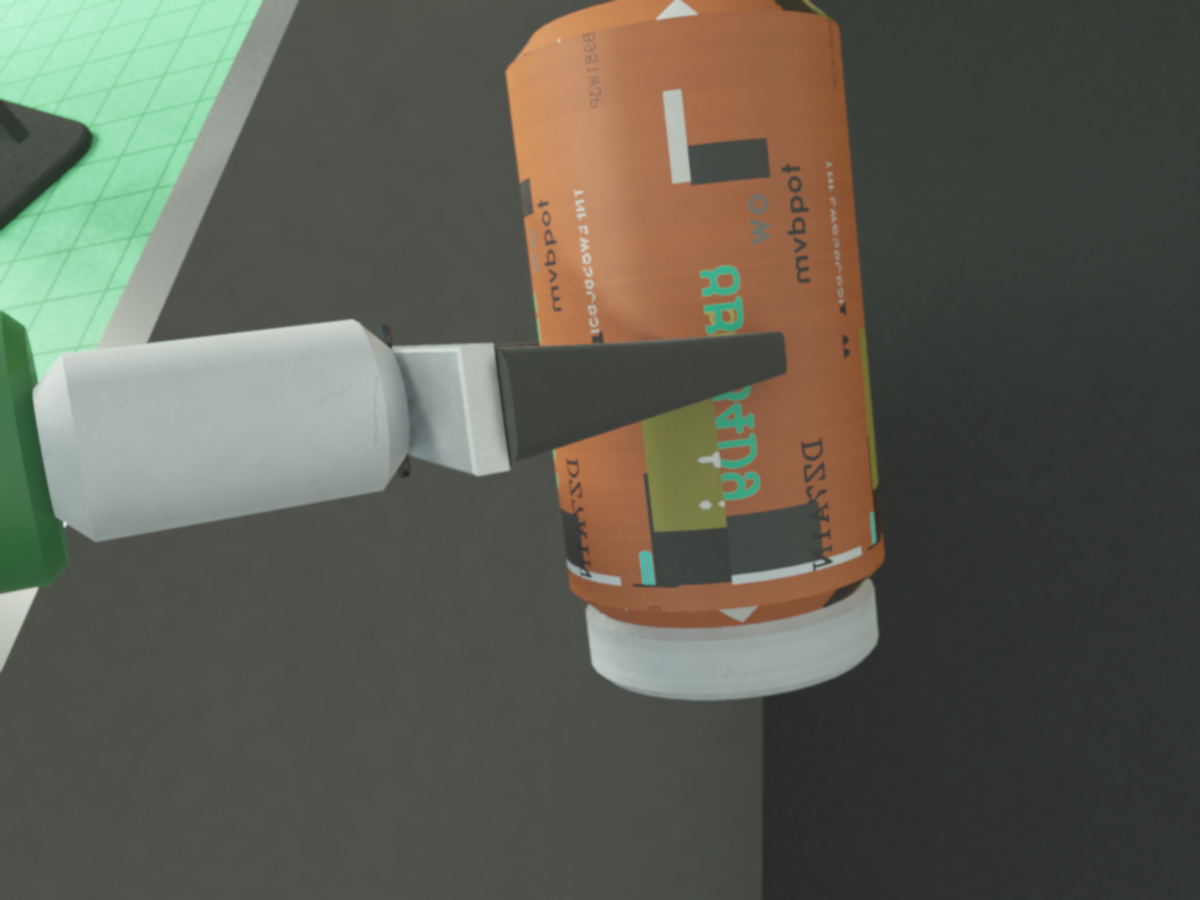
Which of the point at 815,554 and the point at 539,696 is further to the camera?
the point at 539,696

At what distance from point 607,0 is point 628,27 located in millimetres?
823

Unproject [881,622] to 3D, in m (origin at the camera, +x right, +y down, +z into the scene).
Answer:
(0.321, 0.197, 1.306)

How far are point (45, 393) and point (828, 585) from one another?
145 mm

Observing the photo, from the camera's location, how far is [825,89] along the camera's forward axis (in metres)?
0.223

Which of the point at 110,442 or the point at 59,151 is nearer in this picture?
the point at 110,442

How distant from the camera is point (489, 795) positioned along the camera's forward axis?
564mm

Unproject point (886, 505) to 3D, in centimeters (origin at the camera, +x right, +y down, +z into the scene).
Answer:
(35.0, 6.8, 139.8)

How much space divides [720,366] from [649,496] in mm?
38

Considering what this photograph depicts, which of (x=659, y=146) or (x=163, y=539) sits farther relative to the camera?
(x=163, y=539)

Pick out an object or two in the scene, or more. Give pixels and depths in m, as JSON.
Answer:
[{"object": "jar", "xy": [704, 236], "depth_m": 0.213}]

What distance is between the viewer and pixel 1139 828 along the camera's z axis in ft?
3.594

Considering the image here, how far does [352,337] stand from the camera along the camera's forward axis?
19.1 centimetres

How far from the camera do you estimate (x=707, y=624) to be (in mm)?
228

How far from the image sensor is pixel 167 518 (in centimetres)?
18.1

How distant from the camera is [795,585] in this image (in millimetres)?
224

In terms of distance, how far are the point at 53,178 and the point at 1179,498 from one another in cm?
116.8

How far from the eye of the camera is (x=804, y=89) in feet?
0.714
